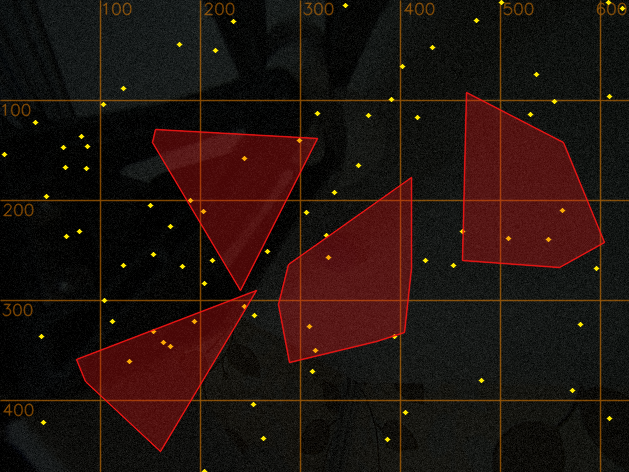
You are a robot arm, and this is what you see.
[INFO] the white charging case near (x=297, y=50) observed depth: 7.3 cm.
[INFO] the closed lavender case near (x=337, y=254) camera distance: 29.5 cm.
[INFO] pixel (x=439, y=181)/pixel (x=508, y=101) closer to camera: Pixel (x=508, y=101).
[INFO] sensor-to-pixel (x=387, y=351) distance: 50.9 cm.
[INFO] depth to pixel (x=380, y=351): 52.1 cm.
